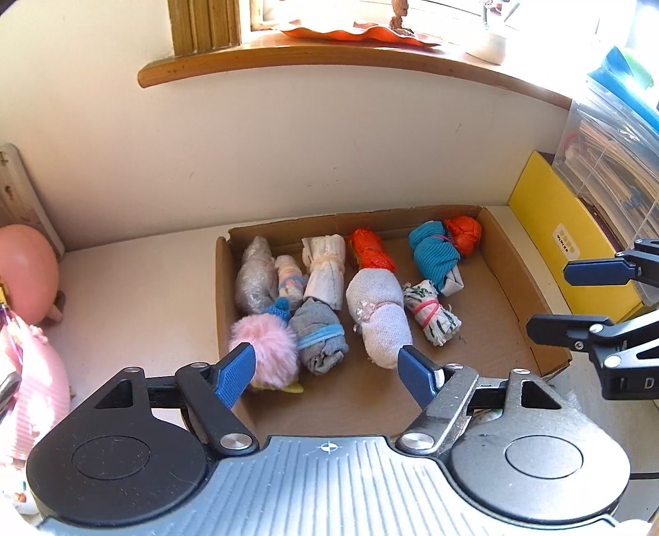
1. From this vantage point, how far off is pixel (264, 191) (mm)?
361 millimetres
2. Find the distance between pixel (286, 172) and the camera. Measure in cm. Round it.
35 centimetres
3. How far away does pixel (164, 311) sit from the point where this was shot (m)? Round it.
0.31 metres
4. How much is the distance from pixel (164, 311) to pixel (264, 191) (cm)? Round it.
18 centimetres
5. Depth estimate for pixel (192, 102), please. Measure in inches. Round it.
10 inches
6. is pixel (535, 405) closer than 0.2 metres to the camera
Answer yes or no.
yes
